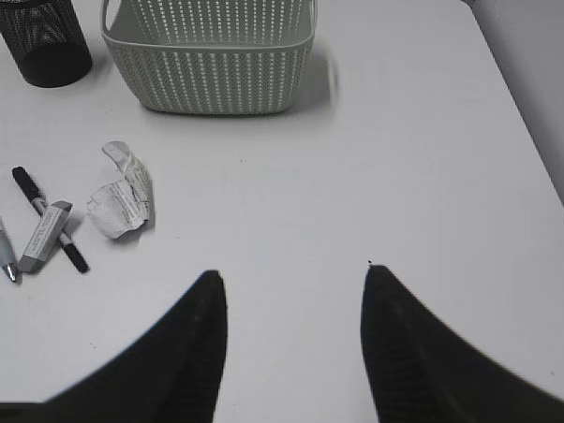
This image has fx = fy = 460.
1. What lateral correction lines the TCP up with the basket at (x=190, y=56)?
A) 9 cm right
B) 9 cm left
B) 9 cm left
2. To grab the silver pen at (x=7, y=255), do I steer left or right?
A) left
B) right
A) left
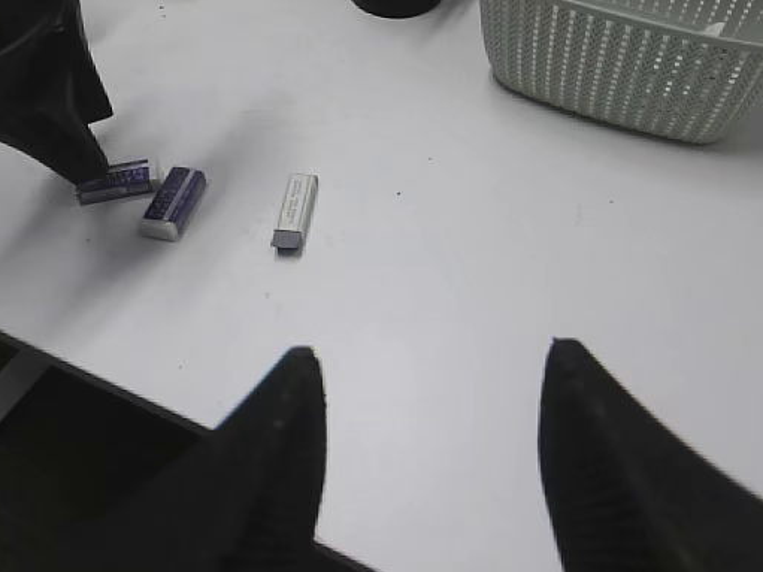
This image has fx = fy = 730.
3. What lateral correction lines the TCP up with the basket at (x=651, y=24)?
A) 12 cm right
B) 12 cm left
A) 12 cm right
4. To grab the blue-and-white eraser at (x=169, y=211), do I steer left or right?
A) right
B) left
B) left
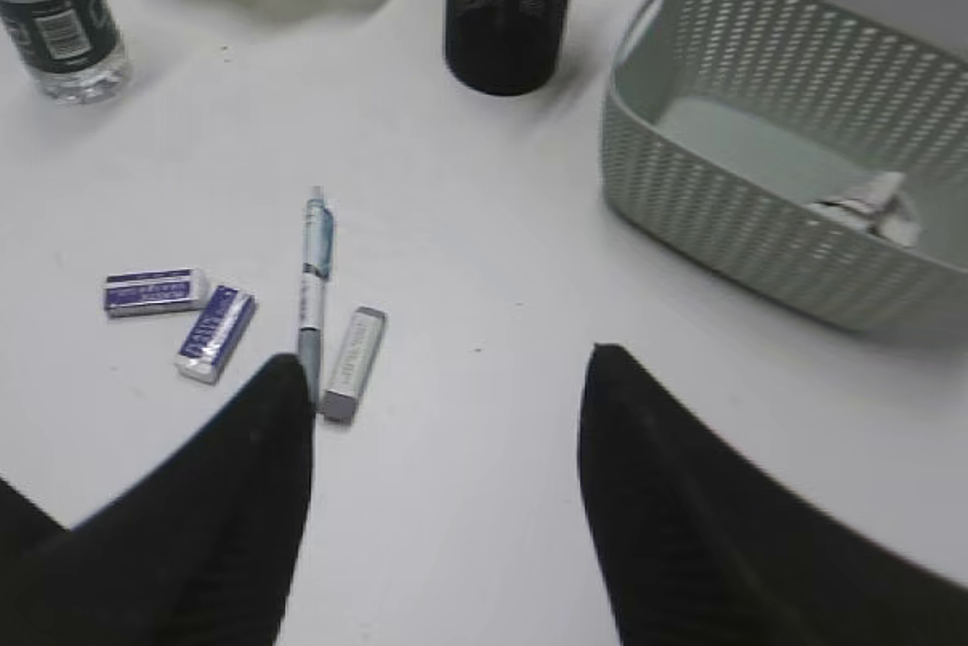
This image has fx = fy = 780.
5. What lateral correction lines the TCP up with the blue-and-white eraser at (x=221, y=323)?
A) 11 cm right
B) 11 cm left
B) 11 cm left
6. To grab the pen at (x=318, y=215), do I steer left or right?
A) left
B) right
A) left
